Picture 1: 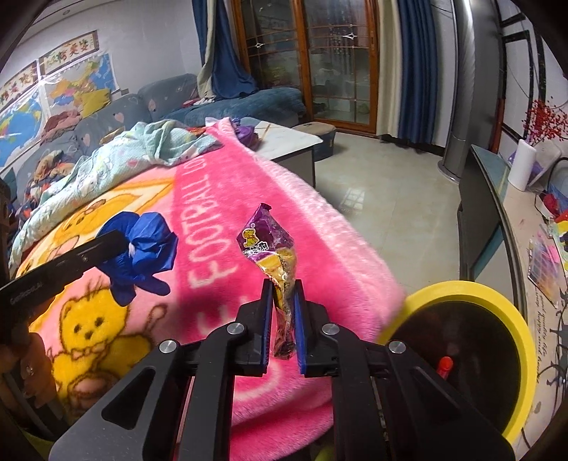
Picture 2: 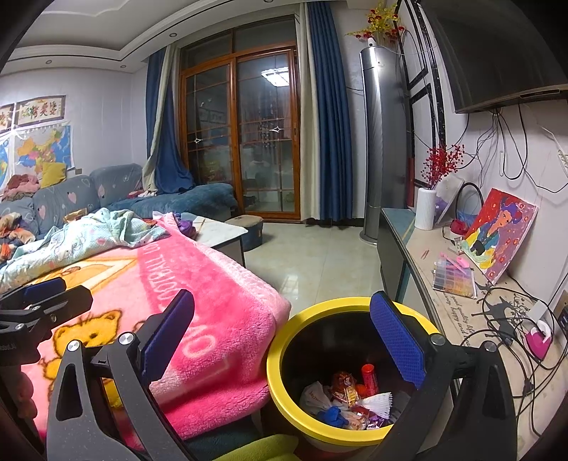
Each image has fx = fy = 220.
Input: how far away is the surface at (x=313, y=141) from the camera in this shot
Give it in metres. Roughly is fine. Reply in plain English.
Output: I'd say 2.0 m.
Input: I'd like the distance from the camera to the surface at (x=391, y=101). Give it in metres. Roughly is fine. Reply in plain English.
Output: That's 1.4 m.
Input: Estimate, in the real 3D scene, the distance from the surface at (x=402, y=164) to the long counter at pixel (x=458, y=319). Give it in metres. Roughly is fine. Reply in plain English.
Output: Close to 1.6 m.
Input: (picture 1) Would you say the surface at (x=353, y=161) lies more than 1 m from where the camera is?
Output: yes
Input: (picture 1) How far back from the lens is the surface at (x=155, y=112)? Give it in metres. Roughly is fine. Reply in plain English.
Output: It's about 2.0 m away.
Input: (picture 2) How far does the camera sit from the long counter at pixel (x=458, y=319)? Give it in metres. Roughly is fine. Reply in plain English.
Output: About 0.4 m from the camera.
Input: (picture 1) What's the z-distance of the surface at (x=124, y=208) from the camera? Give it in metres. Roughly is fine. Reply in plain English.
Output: It's 0.3 m away.
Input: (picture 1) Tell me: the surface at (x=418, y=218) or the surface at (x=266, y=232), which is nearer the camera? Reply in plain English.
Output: It's the surface at (x=266, y=232).
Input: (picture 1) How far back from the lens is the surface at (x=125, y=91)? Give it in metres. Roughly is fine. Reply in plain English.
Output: Maybe 1.8 m.
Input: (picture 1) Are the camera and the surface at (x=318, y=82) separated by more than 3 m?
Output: no
